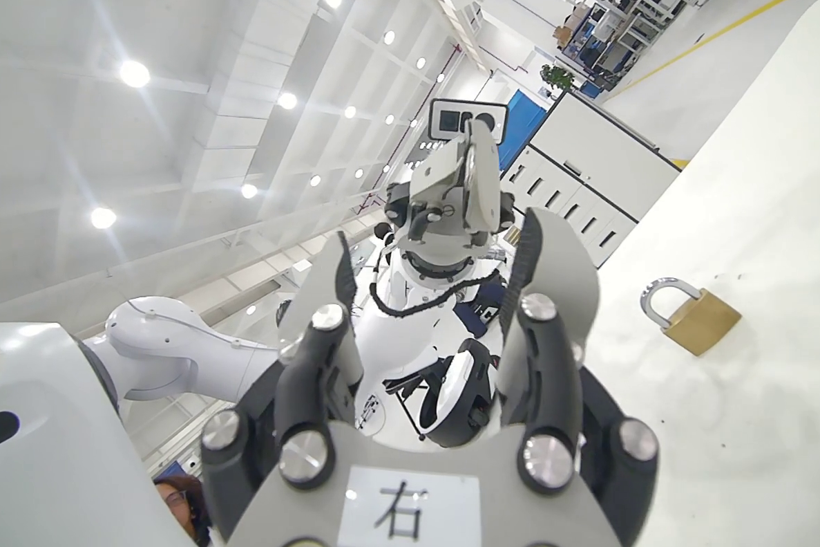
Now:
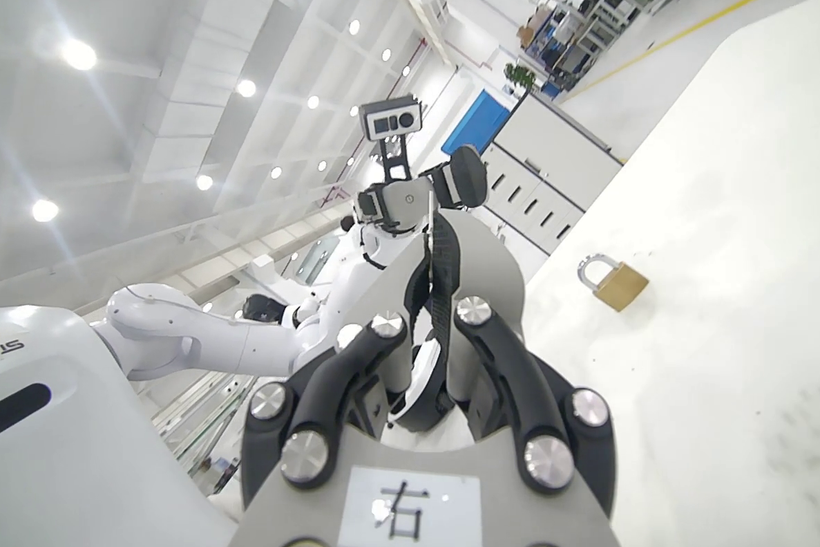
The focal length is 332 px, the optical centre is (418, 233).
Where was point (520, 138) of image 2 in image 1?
[558, 140]
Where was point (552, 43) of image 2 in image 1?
[591, 42]
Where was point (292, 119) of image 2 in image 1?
[330, 129]
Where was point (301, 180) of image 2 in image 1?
[339, 187]
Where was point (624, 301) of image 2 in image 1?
[706, 343]
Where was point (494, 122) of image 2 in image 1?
[529, 124]
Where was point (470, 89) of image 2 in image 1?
[505, 93]
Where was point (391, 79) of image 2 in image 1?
[425, 87]
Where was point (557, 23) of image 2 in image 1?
[596, 21]
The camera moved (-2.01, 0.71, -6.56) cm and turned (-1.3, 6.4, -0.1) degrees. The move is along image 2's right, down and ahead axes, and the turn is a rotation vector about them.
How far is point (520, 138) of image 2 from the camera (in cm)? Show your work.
In image 1: (558, 140)
Lens distortion: small
Without the rotation = (558, 140) rotated by (1.3, -6.4, 0.1) degrees = (517, 136)
Parallax in x = 517 − 520 = -3 px, too small to triangulate
Depth by eye ≈ 243.5 cm
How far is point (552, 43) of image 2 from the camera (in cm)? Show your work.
In image 1: (591, 42)
Lens distortion: small
Without the rotation = (591, 42) rotated by (1.3, -6.4, 0.1) degrees = (548, 42)
Parallax in x = 548 − 552 = -4 px, too small to triangulate
Depth by eye ≈ 552.4 cm
